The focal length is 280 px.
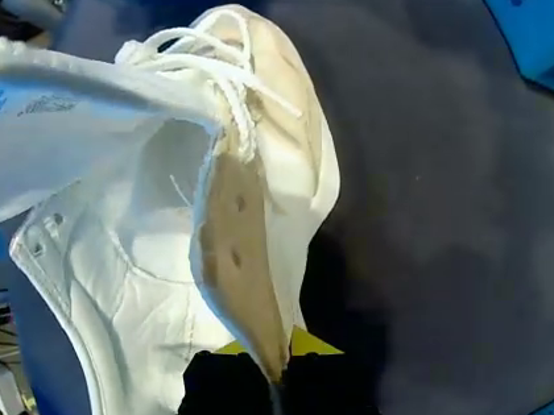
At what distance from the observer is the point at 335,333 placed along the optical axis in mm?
191

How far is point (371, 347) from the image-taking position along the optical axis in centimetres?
18.7

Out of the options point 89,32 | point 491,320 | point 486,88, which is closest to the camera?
point 491,320

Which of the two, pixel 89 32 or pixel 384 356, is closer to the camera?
pixel 384 356

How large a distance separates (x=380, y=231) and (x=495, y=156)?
14.1 cm

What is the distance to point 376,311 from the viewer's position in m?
0.190

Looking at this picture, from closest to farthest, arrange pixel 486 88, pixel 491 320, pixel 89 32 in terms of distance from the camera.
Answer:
1. pixel 491 320
2. pixel 486 88
3. pixel 89 32

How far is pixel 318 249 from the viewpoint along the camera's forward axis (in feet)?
0.655

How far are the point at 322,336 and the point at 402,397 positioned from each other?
0.097 m

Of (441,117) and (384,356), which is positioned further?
(441,117)

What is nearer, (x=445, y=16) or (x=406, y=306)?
(x=406, y=306)

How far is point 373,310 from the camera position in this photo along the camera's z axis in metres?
0.190

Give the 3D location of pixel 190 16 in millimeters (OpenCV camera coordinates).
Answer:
(-94, -210, 240)

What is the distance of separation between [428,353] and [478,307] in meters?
0.060

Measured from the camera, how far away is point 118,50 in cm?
24.4

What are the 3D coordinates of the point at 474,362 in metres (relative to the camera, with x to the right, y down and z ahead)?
(0.179, 0.137, 0.174)

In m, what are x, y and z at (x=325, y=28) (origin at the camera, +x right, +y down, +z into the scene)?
(0.045, -0.174, 0.225)

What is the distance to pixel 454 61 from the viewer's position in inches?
8.30

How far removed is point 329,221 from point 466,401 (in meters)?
0.224

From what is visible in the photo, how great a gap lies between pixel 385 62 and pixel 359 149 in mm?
95

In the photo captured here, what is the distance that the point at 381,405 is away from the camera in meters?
0.178

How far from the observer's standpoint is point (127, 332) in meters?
0.196
